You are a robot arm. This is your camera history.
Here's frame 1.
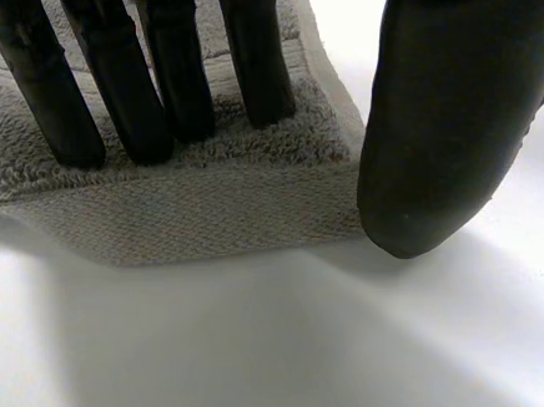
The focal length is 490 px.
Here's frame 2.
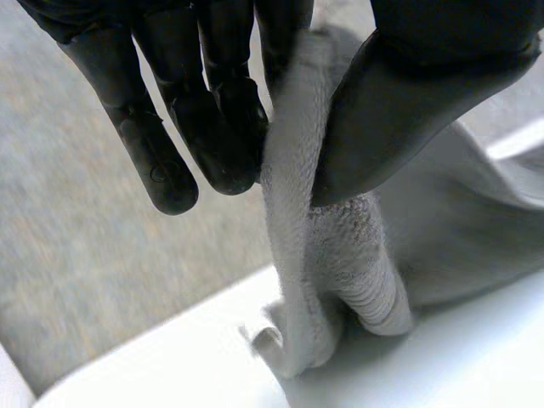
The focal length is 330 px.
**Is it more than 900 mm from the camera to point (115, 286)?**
No

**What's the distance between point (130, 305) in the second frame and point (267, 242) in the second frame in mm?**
Approximately 243 mm

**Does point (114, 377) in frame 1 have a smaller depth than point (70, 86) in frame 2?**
Yes

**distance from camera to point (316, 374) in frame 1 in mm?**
Approximately 123 mm

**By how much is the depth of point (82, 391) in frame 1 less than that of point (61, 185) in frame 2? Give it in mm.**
369 mm

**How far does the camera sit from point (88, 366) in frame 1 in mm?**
Approximately 128 mm

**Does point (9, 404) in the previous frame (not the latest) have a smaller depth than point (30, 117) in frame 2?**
Yes

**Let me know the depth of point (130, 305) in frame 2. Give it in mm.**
Approximately 527 mm

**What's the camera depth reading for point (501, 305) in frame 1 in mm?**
Approximately 131 mm

